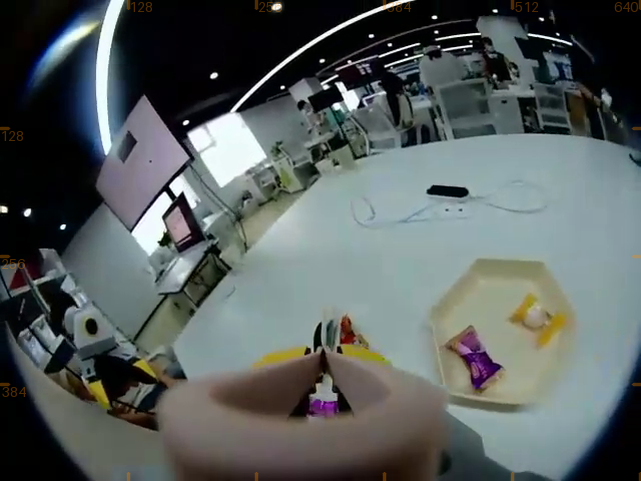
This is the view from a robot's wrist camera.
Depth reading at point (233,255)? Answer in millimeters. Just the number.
666

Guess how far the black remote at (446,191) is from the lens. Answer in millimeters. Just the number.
451

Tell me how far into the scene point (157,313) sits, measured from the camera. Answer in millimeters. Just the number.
3078

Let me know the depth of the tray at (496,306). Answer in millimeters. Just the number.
210

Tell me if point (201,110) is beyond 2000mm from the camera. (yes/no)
yes

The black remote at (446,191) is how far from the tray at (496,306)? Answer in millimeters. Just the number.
334

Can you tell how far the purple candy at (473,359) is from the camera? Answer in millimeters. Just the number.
167

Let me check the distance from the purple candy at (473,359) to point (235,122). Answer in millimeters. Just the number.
5953

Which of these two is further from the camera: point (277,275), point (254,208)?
point (254,208)

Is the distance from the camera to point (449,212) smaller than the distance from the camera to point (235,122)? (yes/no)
yes

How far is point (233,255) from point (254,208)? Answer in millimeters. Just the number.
4246

